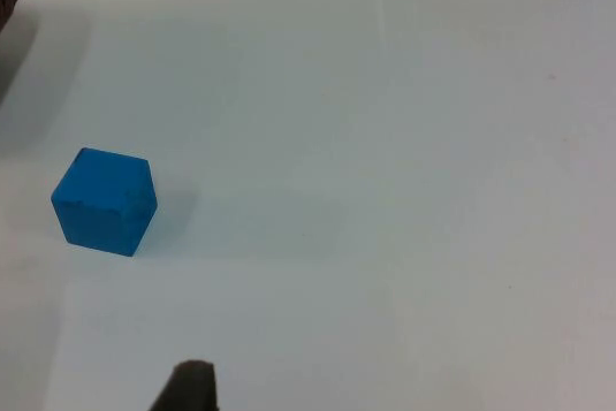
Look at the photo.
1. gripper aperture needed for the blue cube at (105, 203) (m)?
0.071
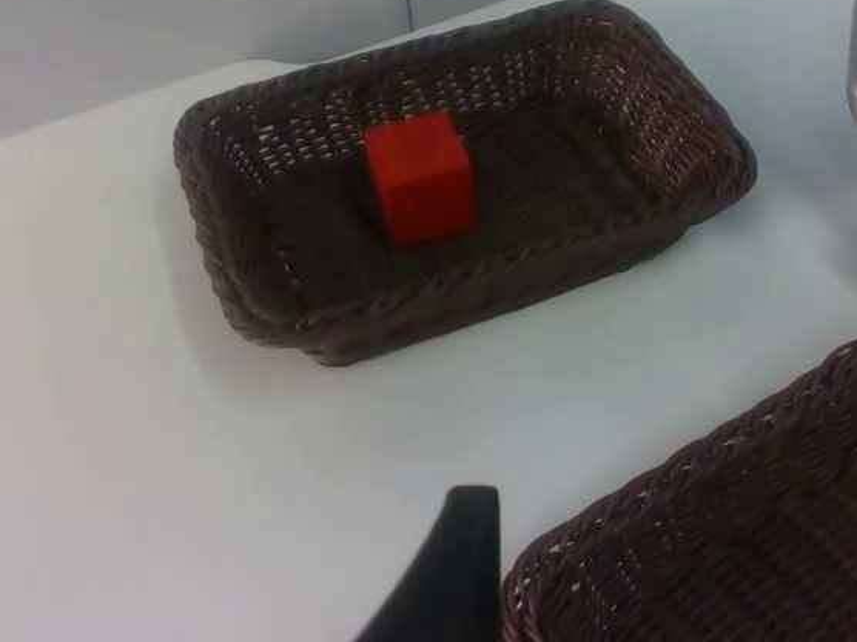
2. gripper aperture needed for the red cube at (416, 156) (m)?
0.052
